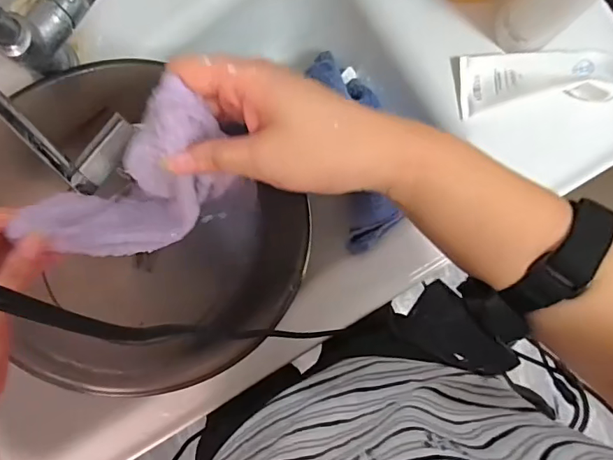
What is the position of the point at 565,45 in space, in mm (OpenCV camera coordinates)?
(259, -184, 568)

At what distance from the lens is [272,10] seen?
1.996 feet

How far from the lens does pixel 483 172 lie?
0.265 m

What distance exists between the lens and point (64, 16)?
0.474 m

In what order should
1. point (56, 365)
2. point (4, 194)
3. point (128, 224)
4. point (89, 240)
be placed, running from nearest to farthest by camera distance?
point (89, 240)
point (128, 224)
point (56, 365)
point (4, 194)

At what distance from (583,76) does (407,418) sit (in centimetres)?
39.5

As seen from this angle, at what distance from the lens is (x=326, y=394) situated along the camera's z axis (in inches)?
14.96

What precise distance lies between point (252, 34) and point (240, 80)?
419mm

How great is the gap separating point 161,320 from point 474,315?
42.8 cm

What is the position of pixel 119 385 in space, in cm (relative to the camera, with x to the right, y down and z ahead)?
(-19.6, 16.3, 45.5)

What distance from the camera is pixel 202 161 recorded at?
0.830 feet

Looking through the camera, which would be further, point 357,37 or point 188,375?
point 357,37

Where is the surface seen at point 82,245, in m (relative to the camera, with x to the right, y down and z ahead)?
(-0.148, 0.010, 0.292)

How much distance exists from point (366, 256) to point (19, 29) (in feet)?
1.380

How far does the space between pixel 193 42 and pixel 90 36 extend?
122 millimetres

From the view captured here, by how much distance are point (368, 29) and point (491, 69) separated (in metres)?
0.148

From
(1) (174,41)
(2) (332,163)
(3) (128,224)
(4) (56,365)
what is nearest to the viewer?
(2) (332,163)

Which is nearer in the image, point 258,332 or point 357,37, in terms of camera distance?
point 258,332

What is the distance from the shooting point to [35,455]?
1.816ft

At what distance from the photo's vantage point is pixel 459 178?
255 millimetres

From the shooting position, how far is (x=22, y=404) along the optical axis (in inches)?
22.12

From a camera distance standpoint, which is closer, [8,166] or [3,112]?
[3,112]

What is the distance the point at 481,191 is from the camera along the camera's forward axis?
260 millimetres
